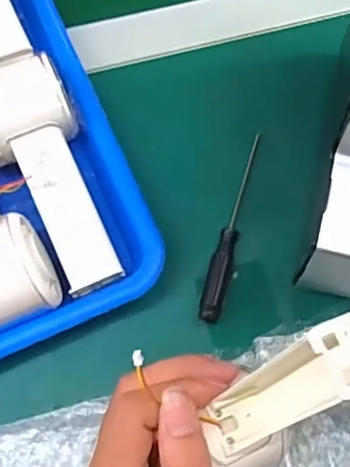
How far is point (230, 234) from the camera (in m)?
0.364
